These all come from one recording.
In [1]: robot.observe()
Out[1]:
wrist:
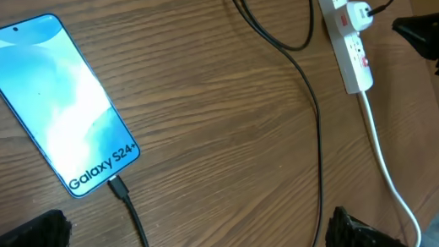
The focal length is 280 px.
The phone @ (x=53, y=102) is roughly 76 mm across.
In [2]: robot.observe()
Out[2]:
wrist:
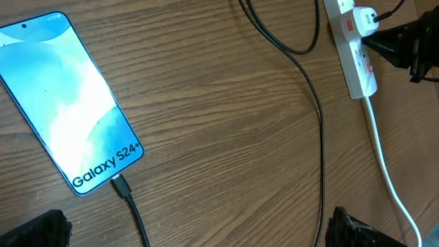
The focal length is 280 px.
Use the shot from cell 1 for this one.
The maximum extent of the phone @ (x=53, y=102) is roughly 157 mm.
